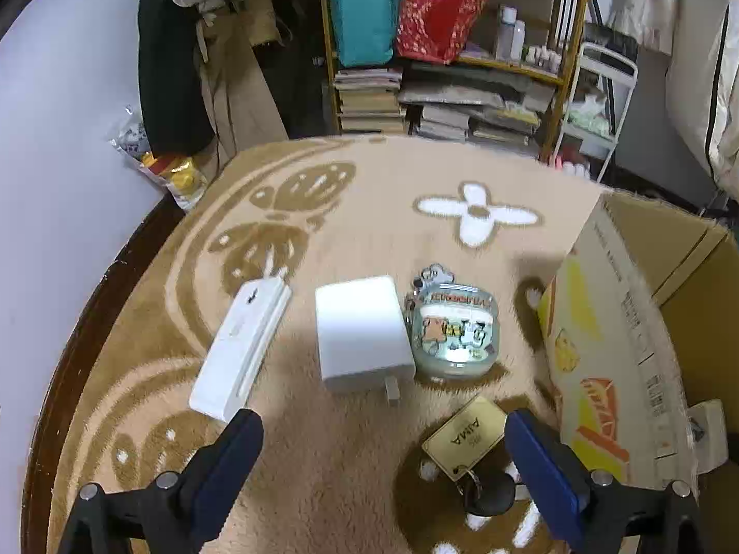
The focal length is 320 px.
To focus on the white bar at (241,356) instead of the crowded bookshelf at (441,89), should a photographer set the lens farther or nearer?
A: nearer
B: farther
Answer:
A
Should I advise someone starting from the crowded bookshelf at (441,89) to search to the left in the image for the white bar at (241,356)?
A: yes
B: no
Answer:
A
If a ripple spread out evenly in all directions from the camera, which object would it pass first, the crowded bookshelf at (441,89) or the white charger at (361,340)?
A: the crowded bookshelf
B: the white charger
Answer:
B
If the white bar at (241,356) must leave the photo by the nearest side, which way does it travel, right or left?
A: right
B: left
Answer:
B
Plotting raw top-origin pixel (x, y) centers on a standard y-up chart, which point sits nearer the chart's top, the black key at (488,495) or the white charger at (361,340)?
A: the white charger
B: the black key
Answer:
B
Which way, left or right in the camera's view, would the white charger at (361,340) move if kicked on the side turned away from the black key at (488,495)?
A: left
B: right
Answer:
B
